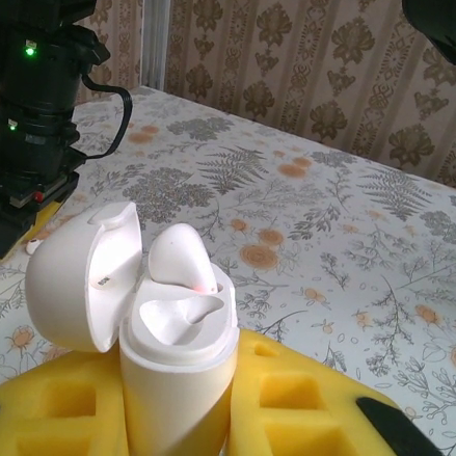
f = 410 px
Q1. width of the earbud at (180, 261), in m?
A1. 0.012 m

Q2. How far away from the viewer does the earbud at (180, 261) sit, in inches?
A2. 3.3 in

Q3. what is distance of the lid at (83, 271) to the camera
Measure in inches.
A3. 2.4 in

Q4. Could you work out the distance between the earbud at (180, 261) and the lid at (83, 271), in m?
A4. 0.026 m

